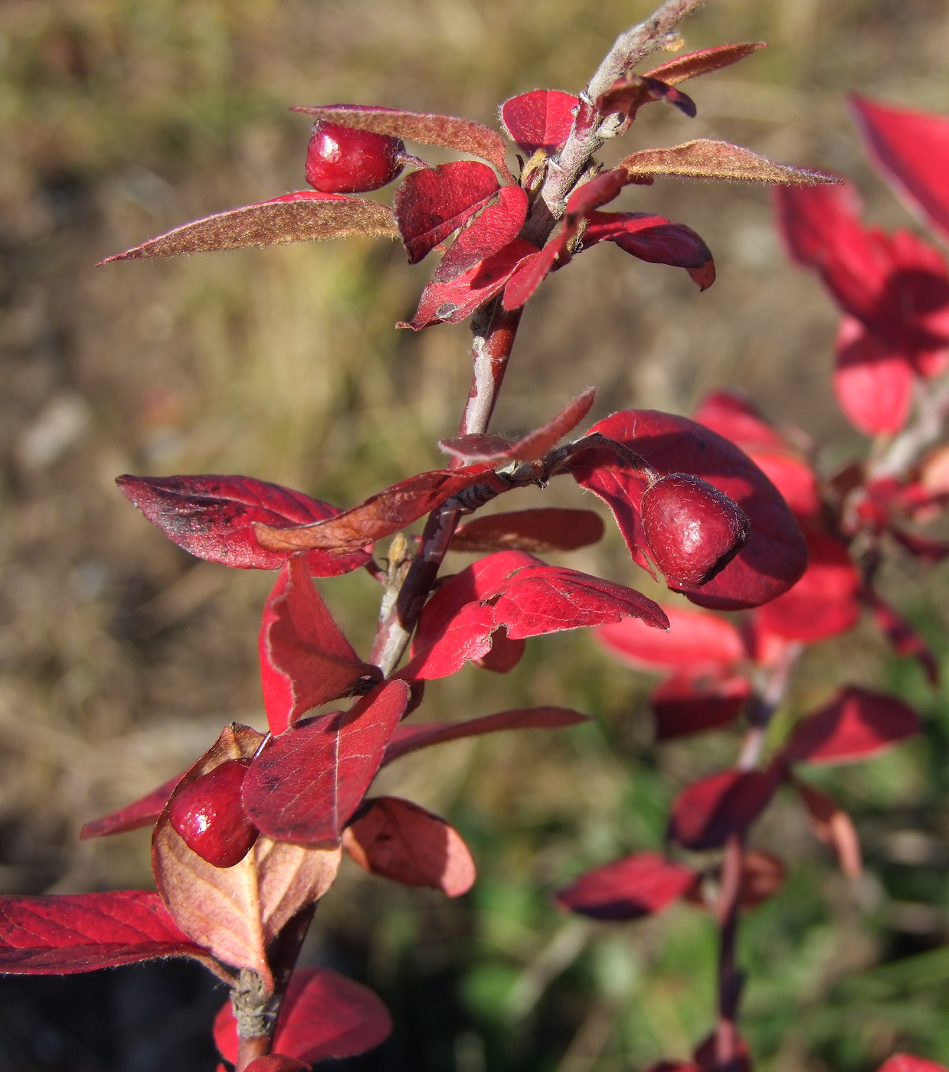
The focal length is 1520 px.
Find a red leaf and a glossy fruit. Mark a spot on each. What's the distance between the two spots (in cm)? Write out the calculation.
Red leaf: at (273, 225), depth ≈ 11.3 cm
Glossy fruit: at (691, 528), depth ≈ 11.1 cm
Gap across the image ≈ 3.8 cm
Depth gap = 11.3 - 11.1 = 0.2 cm
Straight-line distance = √(gap across the image² + depth gap²) = √(3.8² + 0.2²) = 3.8 cm
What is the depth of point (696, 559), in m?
0.111
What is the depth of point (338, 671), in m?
0.121
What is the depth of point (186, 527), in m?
0.125
